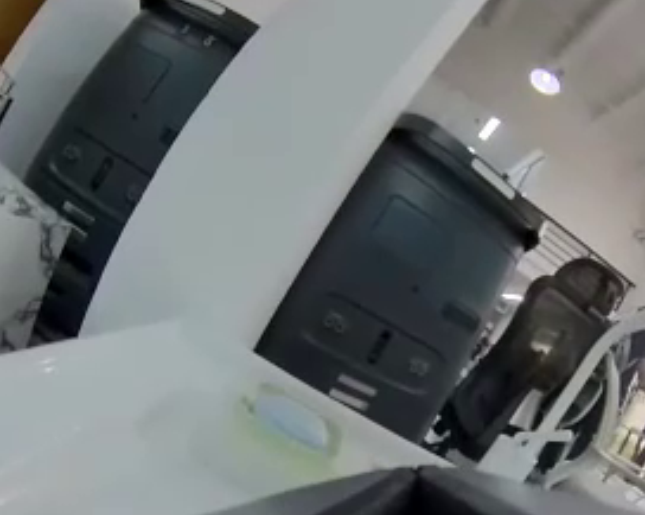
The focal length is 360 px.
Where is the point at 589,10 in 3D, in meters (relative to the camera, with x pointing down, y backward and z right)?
(-4.105, -4.126, 3.917)

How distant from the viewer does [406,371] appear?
2.569ft

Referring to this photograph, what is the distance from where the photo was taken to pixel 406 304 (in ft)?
2.531

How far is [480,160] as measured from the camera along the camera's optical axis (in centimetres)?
70.5

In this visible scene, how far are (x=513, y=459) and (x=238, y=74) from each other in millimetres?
608

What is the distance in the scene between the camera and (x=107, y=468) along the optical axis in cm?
22.3

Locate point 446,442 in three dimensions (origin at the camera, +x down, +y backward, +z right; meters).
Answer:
(0.727, -1.220, 0.467)

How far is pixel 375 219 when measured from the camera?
758 mm

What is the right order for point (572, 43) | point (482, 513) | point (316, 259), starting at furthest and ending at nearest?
point (572, 43) → point (316, 259) → point (482, 513)

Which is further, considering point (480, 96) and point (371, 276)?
point (480, 96)

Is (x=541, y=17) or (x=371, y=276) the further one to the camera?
(x=541, y=17)

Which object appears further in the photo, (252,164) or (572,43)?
(572,43)

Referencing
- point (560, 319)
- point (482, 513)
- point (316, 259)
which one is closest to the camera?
point (482, 513)

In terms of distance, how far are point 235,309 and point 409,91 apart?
19.25 inches

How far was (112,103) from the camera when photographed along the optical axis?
83.4 centimetres

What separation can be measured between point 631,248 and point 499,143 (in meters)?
3.454

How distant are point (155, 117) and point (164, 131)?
0.152ft

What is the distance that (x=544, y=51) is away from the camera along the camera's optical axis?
16.749 ft

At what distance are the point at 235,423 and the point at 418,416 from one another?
602mm

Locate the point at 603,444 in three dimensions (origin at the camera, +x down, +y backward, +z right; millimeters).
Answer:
(634, -867, 933)

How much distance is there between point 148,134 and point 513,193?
850 mm

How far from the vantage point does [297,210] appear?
47.2 centimetres

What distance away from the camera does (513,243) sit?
32.08 inches
